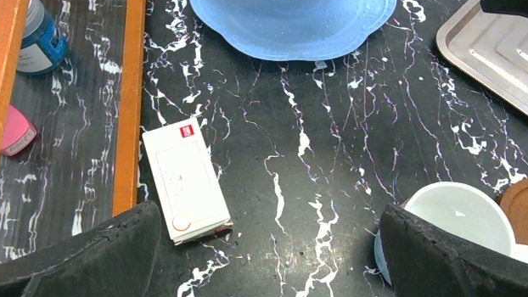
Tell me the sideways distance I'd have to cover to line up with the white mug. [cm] 14.3 to the right
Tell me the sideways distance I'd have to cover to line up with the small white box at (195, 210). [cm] 6.9 to the left
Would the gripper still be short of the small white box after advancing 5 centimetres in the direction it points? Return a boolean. True
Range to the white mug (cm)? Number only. 29.2
